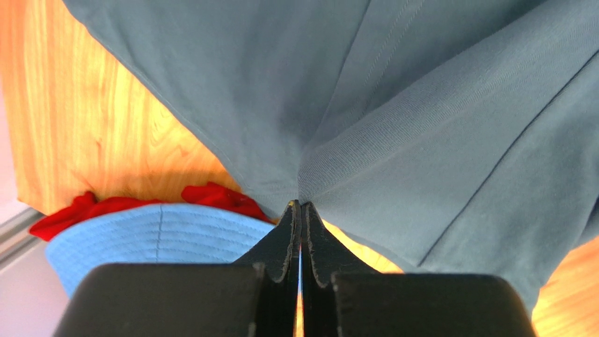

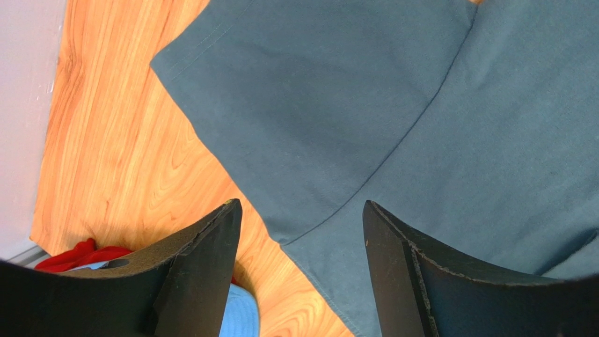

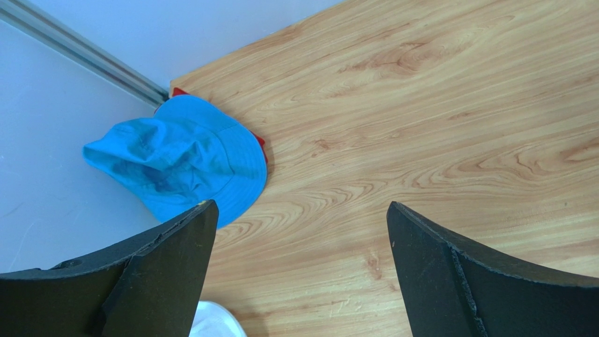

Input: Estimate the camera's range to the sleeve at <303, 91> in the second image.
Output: 22 centimeters
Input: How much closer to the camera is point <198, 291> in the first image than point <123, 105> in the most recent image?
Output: 53 centimeters
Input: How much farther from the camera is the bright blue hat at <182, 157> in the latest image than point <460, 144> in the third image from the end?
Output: 24 centimeters
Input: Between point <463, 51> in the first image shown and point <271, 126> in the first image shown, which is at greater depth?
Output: point <271, 126> in the first image shown
